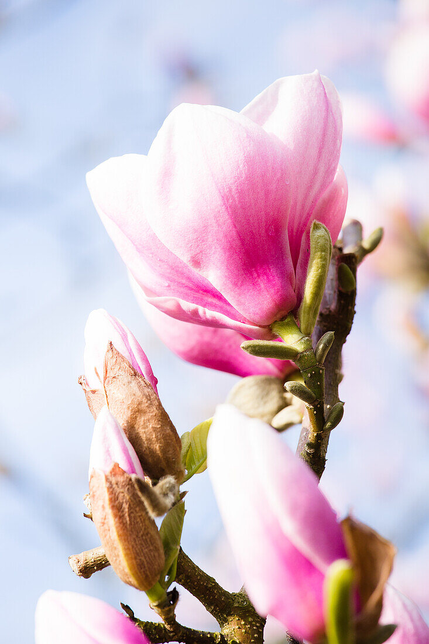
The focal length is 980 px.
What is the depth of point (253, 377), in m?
0.363
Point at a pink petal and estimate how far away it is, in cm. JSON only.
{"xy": [225, 206], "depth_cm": 28.5}
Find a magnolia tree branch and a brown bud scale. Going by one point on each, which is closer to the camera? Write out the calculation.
Magnolia tree branch: pixel (341, 328), depth ≈ 35.8 cm
Brown bud scale: pixel (126, 528), depth ≈ 26.4 cm
Compare the depths: 26.4 < 35.8
Closer: brown bud scale
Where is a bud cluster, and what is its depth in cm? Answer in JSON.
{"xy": [127, 451], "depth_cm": 27.5}
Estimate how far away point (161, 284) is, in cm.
30.5
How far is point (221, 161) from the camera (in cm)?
28.2
